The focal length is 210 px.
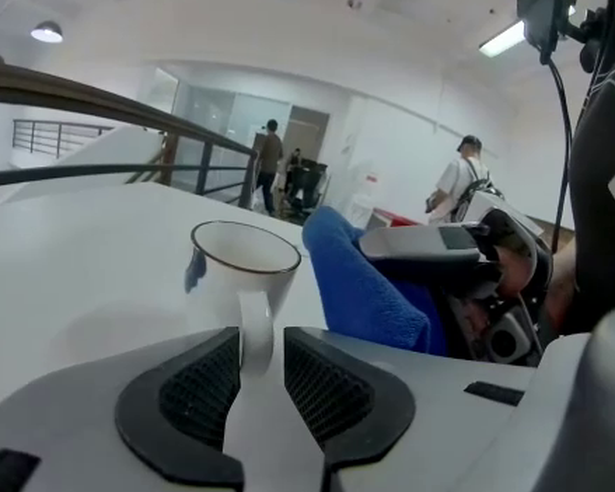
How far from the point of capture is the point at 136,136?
6.106ft

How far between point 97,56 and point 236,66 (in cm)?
289.9

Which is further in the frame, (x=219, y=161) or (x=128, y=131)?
(x=219, y=161)

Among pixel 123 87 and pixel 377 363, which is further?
pixel 123 87

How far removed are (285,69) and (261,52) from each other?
0.445 meters

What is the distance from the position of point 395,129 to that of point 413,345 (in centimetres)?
342.7

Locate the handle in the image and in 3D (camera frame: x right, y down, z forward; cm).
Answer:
[255, 331], at (-2.5, 4.5, 10.5)

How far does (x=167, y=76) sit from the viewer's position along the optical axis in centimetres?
292.4

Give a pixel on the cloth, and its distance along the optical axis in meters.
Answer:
[364,289], 0.111 meters

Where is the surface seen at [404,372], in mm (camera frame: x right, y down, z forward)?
(35, 44, 70)

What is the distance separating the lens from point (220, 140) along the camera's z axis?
4.155 feet

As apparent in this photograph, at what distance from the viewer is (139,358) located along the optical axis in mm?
59

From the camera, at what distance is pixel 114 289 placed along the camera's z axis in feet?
0.535

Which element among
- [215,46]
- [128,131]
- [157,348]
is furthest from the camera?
[215,46]

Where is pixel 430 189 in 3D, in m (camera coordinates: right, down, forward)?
(1.891, -0.800, 3.059)

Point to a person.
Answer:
[463, 175]

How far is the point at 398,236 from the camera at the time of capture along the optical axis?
0.129 meters

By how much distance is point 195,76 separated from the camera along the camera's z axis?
3130 millimetres

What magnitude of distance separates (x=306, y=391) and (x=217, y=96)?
211.60 inches

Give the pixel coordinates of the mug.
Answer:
[240,269]

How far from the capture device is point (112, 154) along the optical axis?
1.584 meters
